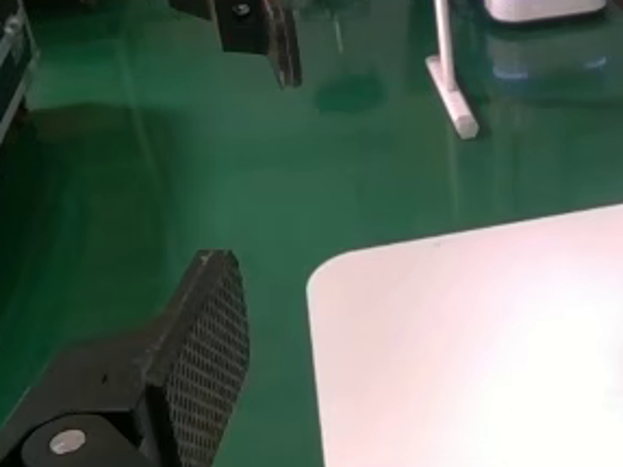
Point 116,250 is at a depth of 2.5 meters.
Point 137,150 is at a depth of 2.9 meters.
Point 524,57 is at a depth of 3.2 meters.
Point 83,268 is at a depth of 2.5 meters.
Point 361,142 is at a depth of 2.8 meters.
